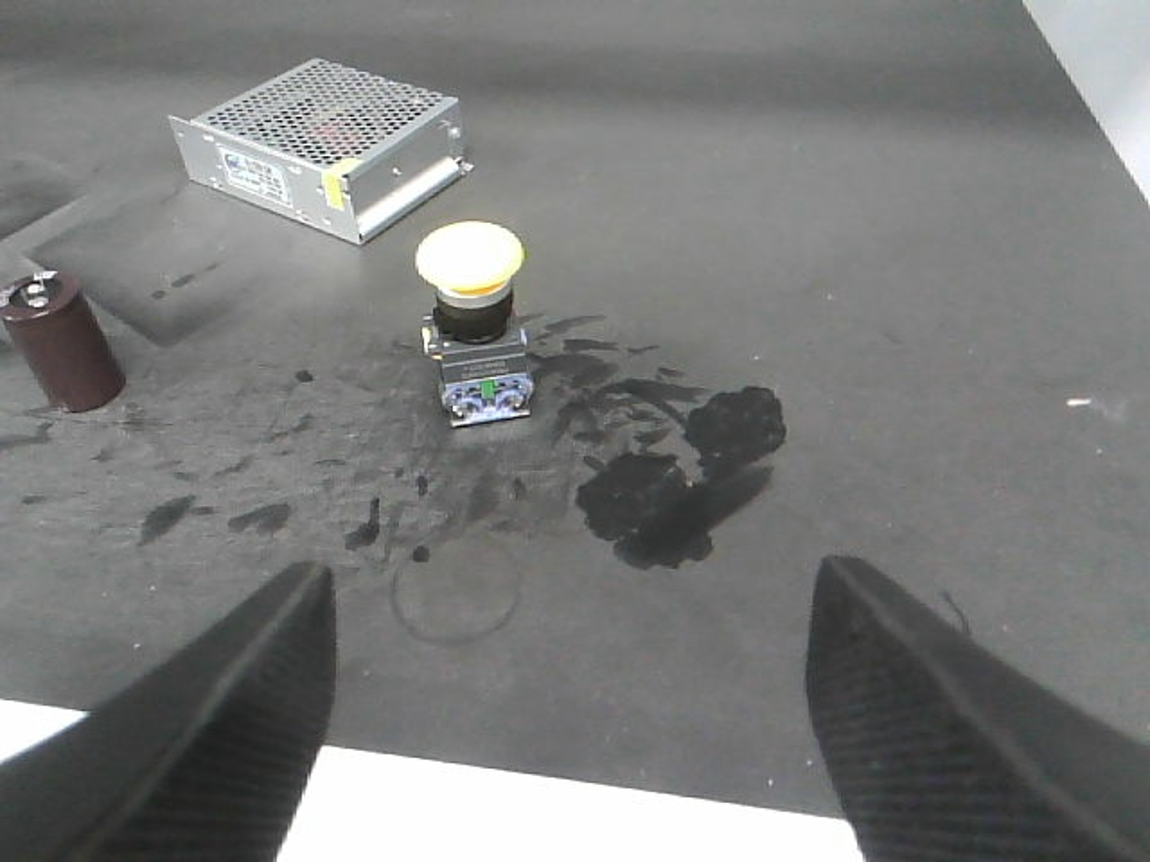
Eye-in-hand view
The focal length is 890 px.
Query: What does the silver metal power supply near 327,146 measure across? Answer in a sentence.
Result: The real-world width of the silver metal power supply near 327,146 is close to 131 mm.
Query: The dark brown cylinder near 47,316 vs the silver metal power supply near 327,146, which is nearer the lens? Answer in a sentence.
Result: Looking at the dark brown cylinder near 47,316 and the silver metal power supply near 327,146, what sits nearer the lens is the dark brown cylinder.
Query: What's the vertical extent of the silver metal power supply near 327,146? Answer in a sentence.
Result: As it sits, the silver metal power supply near 327,146 is 40 mm tall.
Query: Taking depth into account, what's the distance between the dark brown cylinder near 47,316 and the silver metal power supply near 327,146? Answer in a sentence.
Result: The 3D distance between the dark brown cylinder near 47,316 and the silver metal power supply near 327,146 comes to 170 mm.
